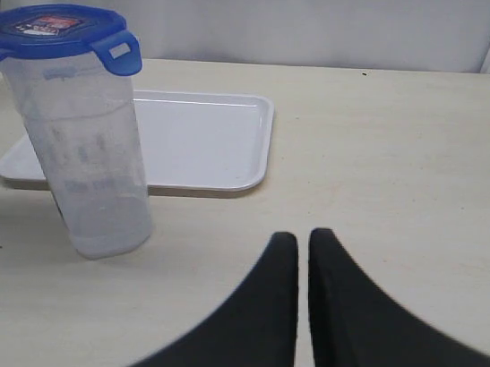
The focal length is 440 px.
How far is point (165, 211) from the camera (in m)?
0.419
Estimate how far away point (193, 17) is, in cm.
69.5
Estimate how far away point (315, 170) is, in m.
0.485
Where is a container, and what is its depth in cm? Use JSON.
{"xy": [90, 159], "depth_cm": 31.2}
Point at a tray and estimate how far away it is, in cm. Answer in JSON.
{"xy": [202, 140], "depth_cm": 52.1}
